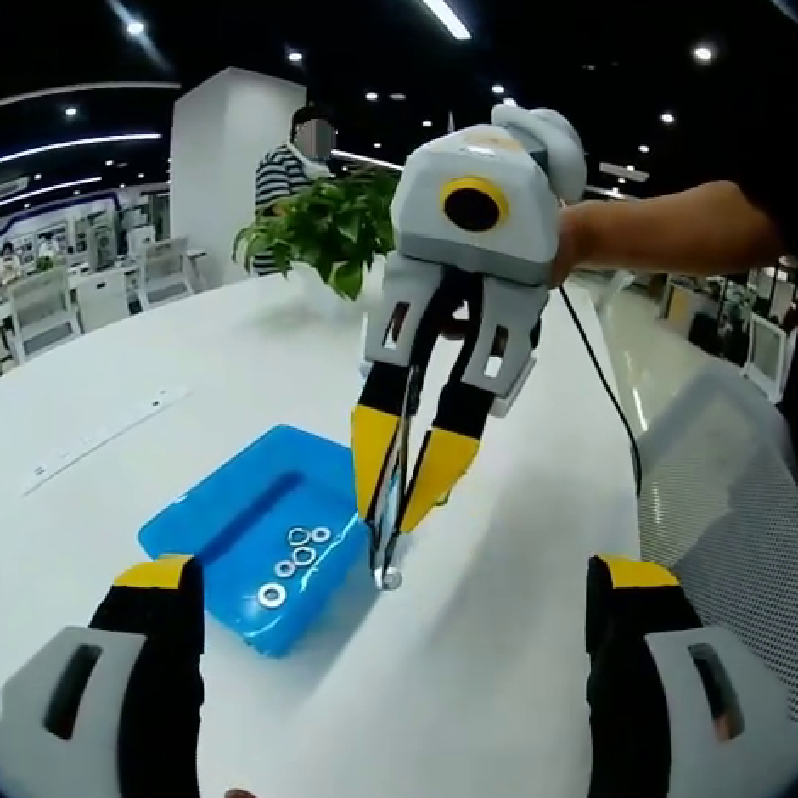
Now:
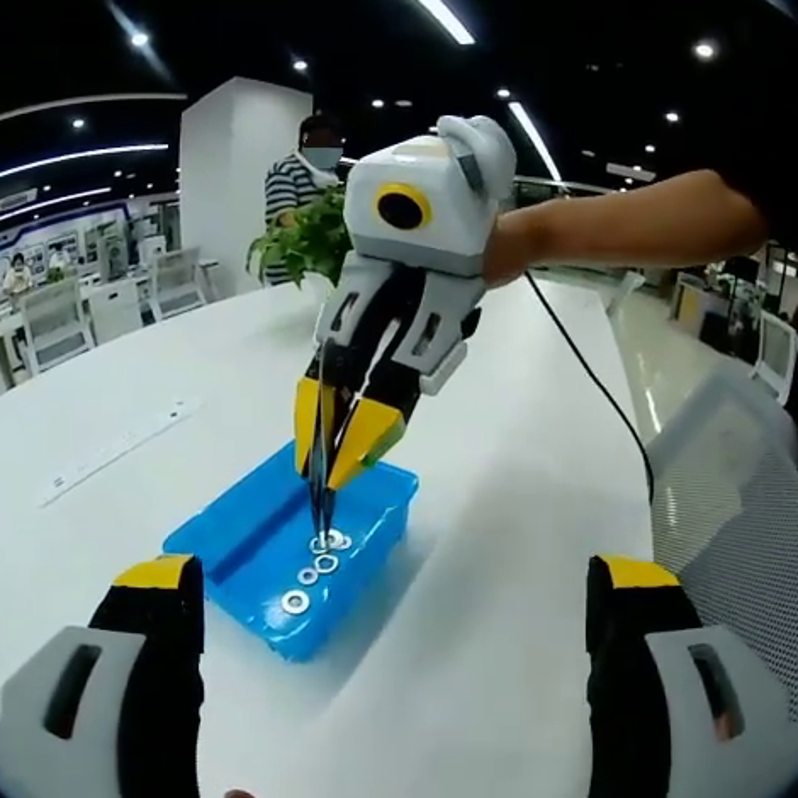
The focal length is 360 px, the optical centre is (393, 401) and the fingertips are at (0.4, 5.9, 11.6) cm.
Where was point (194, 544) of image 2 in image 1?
[170, 534]
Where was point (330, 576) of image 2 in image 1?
[307, 569]
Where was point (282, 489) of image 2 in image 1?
[262, 479]
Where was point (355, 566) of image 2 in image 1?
[333, 559]
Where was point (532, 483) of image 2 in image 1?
[520, 478]
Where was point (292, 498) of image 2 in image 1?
[272, 487]
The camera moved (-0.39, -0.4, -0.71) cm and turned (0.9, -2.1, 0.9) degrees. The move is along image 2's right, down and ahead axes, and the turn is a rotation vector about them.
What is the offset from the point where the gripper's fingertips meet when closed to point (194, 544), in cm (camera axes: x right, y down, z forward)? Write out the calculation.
Match in image 1: (170, 534)
Lens distortion: too large to triangulate
Depth ~ 21.8 cm
Right of the camera ~ -14.5 cm
Down from the camera ~ 10.4 cm
Offset = (right, down, depth) - fingertips = (-14.5, 10.4, 21.8) - (0.4, 5.9, 11.6) = (-14.9, 4.5, 10.2) cm
Between the fingers? no
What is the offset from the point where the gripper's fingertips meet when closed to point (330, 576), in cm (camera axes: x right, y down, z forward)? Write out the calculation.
Match in image 1: (307, 569)
Lens distortion: too large to triangulate
Depth ~ 24.4 cm
Right of the camera ~ -4.8 cm
Down from the camera ~ 13.1 cm
Offset = (right, down, depth) - fingertips = (-4.8, 13.1, 24.4) - (0.4, 5.9, 11.6) = (-5.2, 7.2, 12.8) cm
Between the fingers? no
